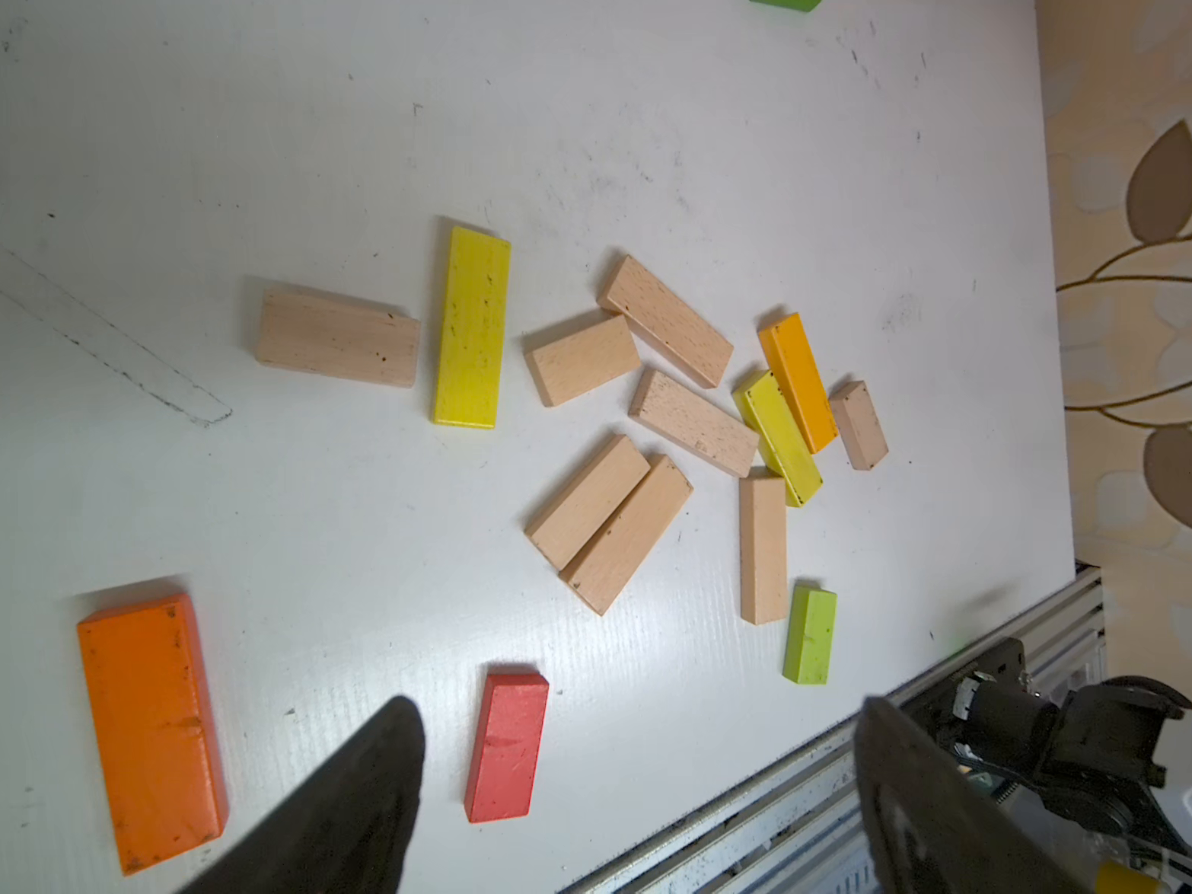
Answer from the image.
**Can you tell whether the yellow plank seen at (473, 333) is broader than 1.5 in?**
No

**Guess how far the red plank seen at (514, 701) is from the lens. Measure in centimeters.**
The distance between the lens and the red plank seen at (514, 701) is 25.0 cm.

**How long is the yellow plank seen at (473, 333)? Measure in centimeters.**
Measured along its longest side, the yellow plank seen at (473, 333) is about 8.7 cm.

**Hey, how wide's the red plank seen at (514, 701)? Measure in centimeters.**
The real-world width of the red plank seen at (514, 701) is close to 3.2 cm.

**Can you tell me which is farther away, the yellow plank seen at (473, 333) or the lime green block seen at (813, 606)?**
As for the yellow plank seen at (473, 333) and the lime green block seen at (813, 606), the farther away is the lime green block.

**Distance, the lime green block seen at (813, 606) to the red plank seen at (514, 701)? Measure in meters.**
The Euclidean distance from the lime green block seen at (813, 606) to the red plank seen at (514, 701) measures 0.210 m.

